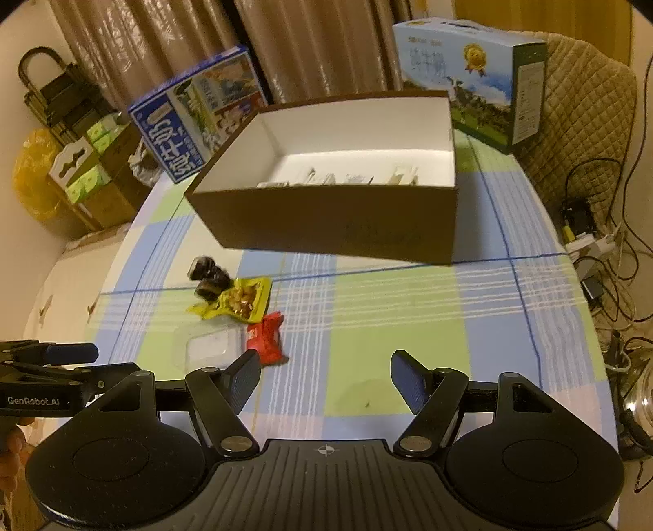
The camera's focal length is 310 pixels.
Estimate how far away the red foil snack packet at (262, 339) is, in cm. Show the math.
Real size ≈ 4.0 cm
Edge pixels: (246, 340), (280, 338)
Apparent size = √((280 - 246)² + (340 - 338)²) = 34 px
Depth = focal length · real size / apparent size = 310 · 4.0 / 34 = 36.5 cm
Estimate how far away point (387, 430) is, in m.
0.262
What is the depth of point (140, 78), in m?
1.224
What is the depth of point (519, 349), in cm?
26.6
